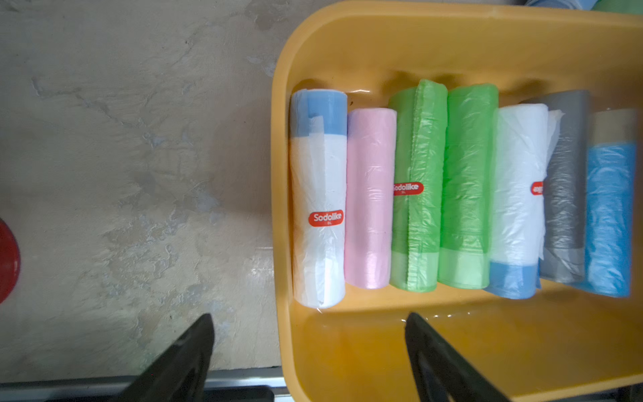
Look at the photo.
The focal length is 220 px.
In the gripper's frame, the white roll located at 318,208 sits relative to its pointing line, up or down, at 10 mm up.
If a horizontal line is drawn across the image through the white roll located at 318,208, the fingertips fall below it.
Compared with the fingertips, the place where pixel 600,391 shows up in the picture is lower.
